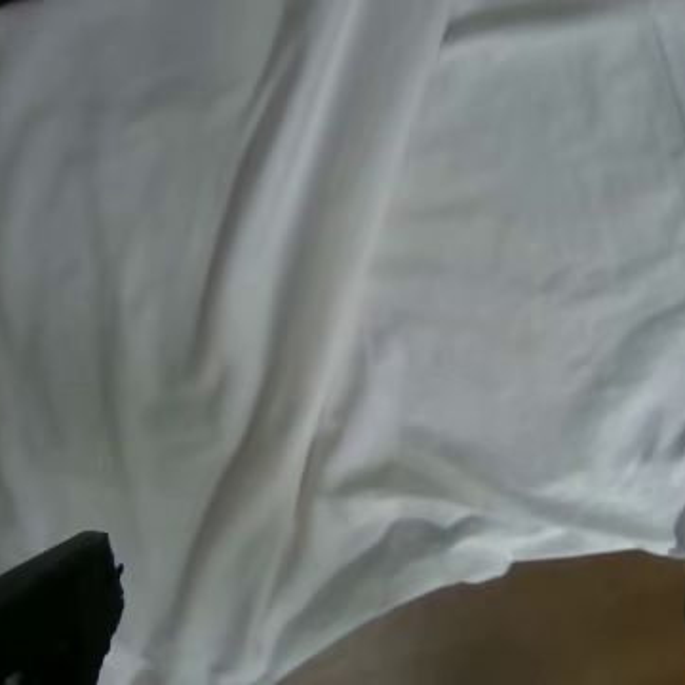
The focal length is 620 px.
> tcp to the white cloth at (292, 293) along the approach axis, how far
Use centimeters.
23.7 centimeters
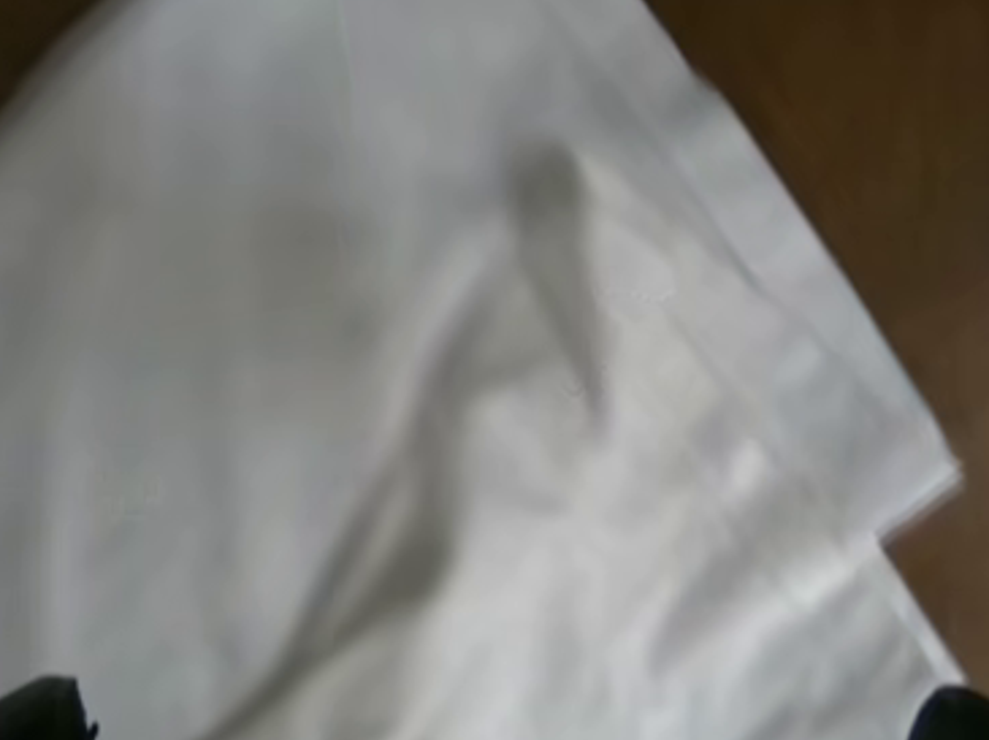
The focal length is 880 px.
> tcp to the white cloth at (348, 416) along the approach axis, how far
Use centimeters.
17.1 centimeters
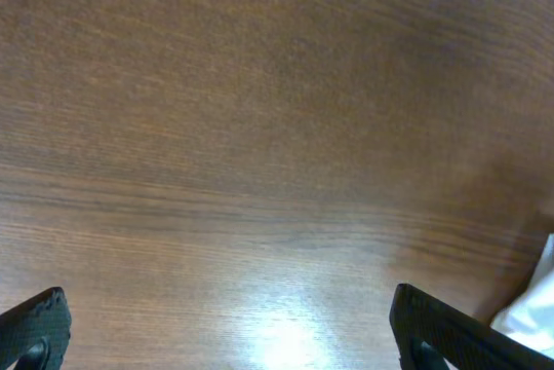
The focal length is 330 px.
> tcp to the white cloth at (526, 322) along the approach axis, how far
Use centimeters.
17.5 centimeters
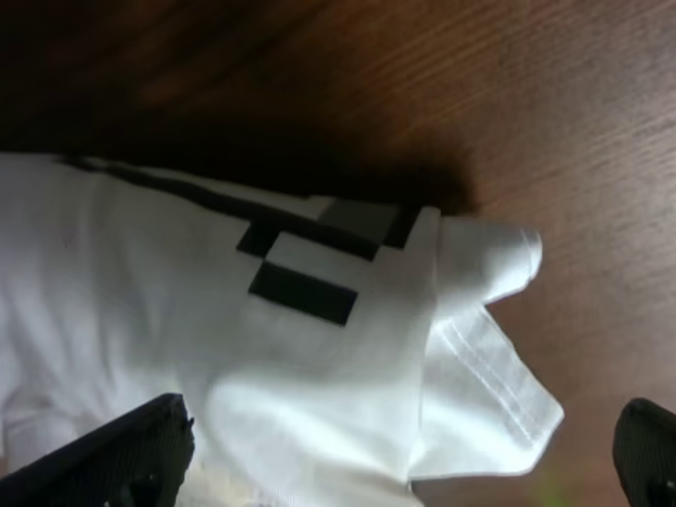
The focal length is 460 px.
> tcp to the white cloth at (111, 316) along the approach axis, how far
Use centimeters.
3.5 centimeters
